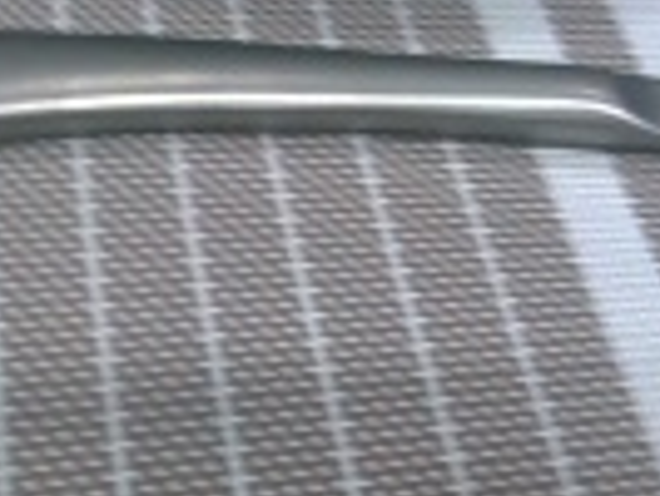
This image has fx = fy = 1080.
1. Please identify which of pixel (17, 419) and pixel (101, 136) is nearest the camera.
Pixel (17, 419) is closest.
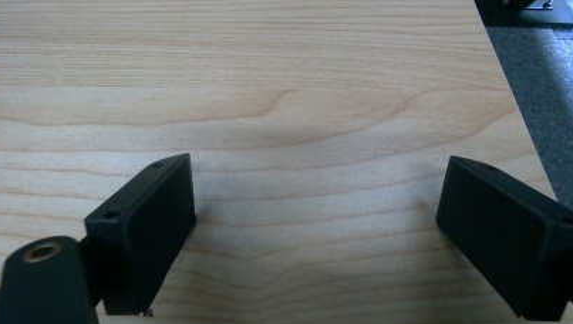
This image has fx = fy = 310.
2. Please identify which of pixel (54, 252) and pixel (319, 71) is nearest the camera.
Pixel (54, 252) is closest.
